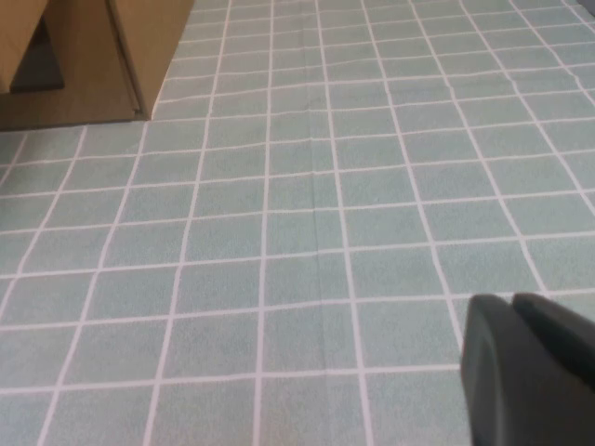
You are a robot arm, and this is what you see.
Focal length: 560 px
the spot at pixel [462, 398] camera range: 241 mm
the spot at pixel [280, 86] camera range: 473 mm
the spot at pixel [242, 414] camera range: 245 mm
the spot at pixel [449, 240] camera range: 315 mm
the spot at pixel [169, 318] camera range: 292 mm
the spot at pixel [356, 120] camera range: 422 mm
